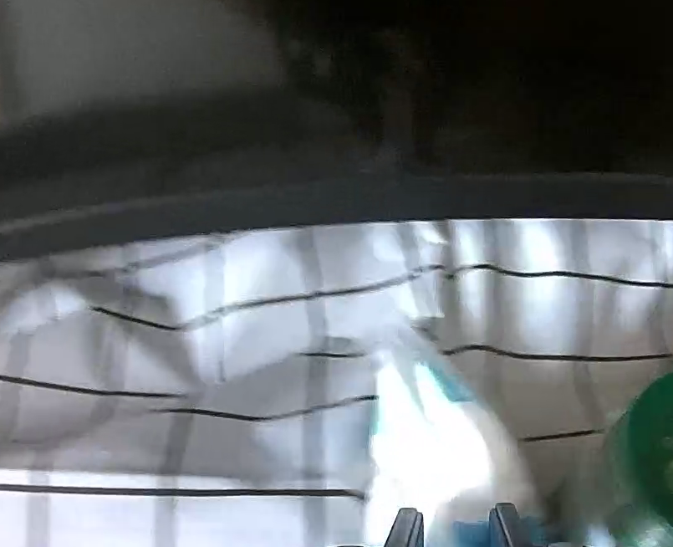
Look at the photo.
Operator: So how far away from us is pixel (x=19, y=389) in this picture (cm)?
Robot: Roughly 23.7 centimetres.
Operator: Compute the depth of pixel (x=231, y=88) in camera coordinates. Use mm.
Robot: Roughly 187 millimetres.
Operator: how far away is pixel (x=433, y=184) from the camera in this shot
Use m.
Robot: Roughly 0.205 metres.
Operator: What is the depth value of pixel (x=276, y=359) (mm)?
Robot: Roughly 247 millimetres.
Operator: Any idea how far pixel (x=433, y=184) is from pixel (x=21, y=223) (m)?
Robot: Roughly 0.149 metres.
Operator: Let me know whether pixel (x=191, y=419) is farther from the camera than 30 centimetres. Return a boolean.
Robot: False
